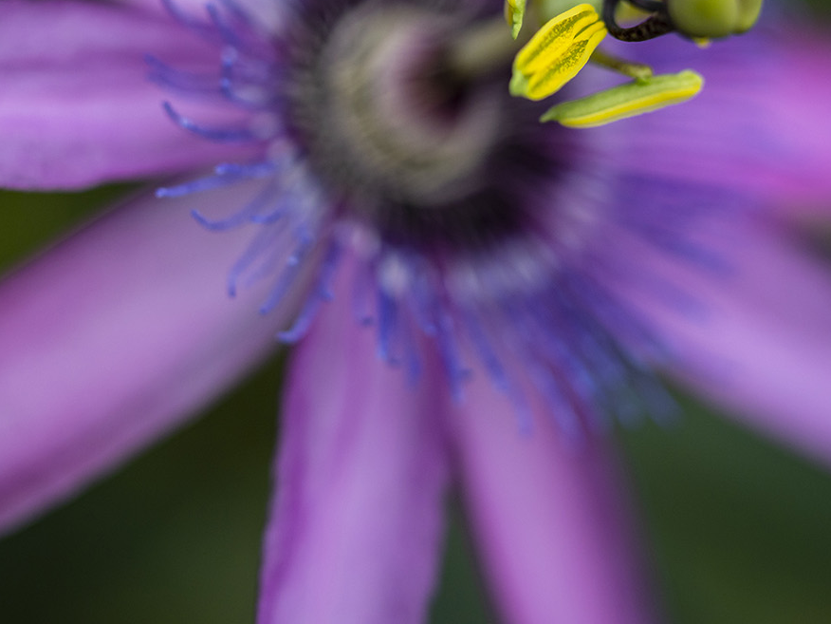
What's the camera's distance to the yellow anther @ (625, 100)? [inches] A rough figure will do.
about 5 in
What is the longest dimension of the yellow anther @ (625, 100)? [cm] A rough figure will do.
about 1 cm
